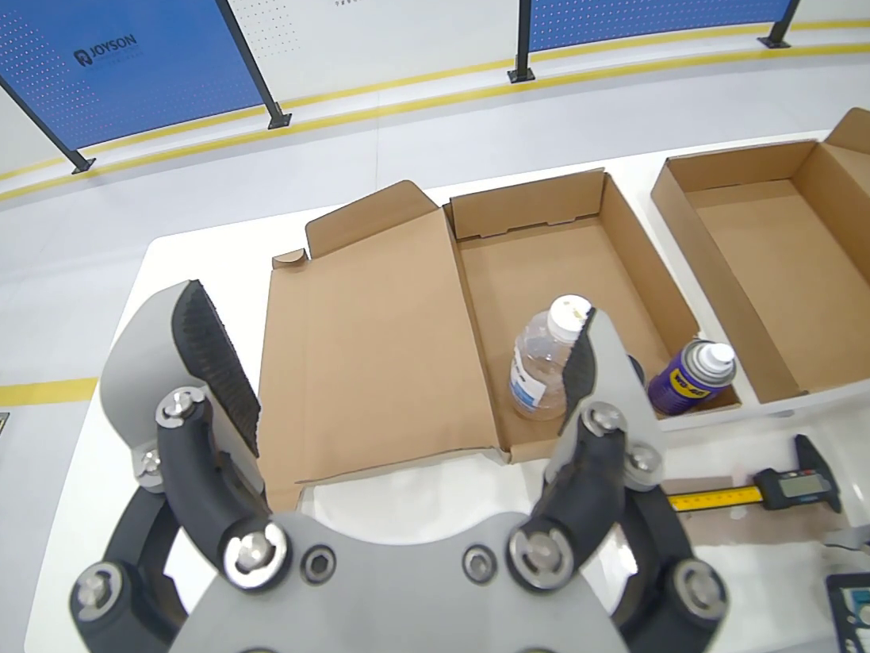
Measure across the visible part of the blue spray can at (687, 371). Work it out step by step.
Actual size ≈ 4.6 cm
Endpoints: (674, 357), (711, 398)
Size in the image = √((711 − 674)² + (398 − 357)²) = 55 px
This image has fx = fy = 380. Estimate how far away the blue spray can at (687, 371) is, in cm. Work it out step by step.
Depth = focal length × actual size / size in the image = 380 × 4.6 / 55 = 31.8 cm
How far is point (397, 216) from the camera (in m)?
0.508
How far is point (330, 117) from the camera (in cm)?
226.5
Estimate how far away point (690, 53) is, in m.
2.081
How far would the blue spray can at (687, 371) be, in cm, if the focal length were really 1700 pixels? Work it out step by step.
Depth = focal length × actual size / size in the image = 1700 × 4.6 / 55 = 142.2 cm
